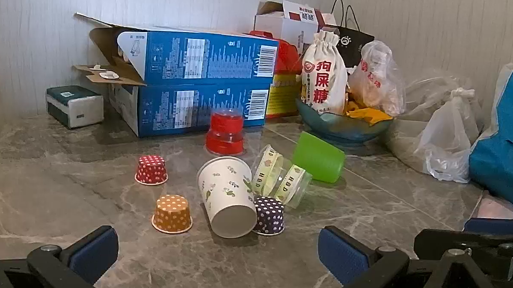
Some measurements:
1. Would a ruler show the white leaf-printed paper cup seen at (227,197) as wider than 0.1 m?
no
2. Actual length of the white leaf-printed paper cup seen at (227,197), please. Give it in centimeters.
About 10 cm, I think.
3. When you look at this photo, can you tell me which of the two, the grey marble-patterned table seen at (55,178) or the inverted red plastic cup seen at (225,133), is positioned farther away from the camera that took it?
The farther one is the inverted red plastic cup.
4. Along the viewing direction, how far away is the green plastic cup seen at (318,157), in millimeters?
Somewhere near 489 mm.
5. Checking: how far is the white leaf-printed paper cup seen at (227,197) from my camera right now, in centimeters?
The camera is 35 cm from the white leaf-printed paper cup seen at (227,197).
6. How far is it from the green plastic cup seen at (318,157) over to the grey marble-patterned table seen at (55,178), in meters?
It comes to 0.41 m.
